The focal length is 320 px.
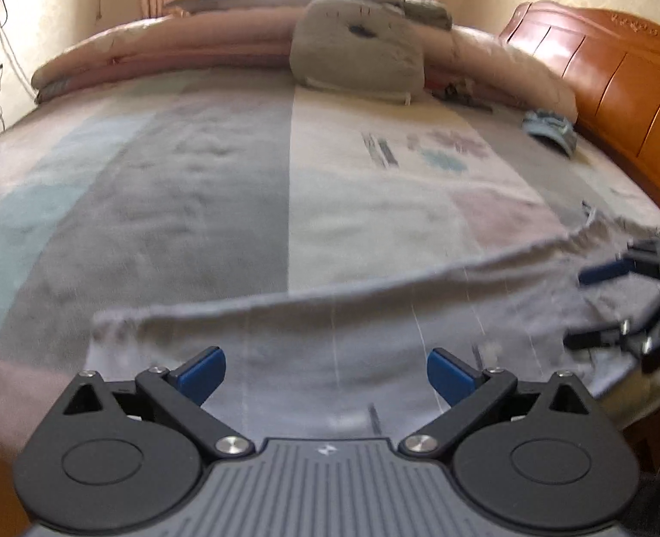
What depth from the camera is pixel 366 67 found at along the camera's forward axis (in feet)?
1.850

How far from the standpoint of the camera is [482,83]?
31.33 inches

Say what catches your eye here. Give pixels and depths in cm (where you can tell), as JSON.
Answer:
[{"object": "grey cushion", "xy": [356, 49], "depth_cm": 56.8}, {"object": "bed cover", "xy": [209, 186], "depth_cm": 28.8}, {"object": "wooden headboard", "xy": [609, 65]}, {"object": "pale grey garment", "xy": [330, 324], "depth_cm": 19.0}]

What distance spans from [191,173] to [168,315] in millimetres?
193

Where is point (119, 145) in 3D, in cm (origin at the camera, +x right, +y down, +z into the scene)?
(-29.4, -17.5, 35.5)

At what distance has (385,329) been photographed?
19.4 cm

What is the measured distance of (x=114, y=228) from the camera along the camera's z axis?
23.6 centimetres

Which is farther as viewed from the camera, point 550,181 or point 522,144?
point 522,144

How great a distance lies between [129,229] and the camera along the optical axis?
237mm

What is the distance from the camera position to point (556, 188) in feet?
1.370

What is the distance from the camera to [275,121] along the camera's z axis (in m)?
0.429

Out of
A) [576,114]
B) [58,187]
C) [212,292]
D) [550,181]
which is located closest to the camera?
[212,292]

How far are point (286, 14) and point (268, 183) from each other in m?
0.691

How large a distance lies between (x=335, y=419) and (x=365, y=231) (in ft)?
0.519

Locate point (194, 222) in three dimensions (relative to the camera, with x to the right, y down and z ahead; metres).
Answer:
(-0.113, -0.039, 0.250)

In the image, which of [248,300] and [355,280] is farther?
[355,280]

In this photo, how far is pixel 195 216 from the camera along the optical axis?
0.255 m

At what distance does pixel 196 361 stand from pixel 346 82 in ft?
2.042
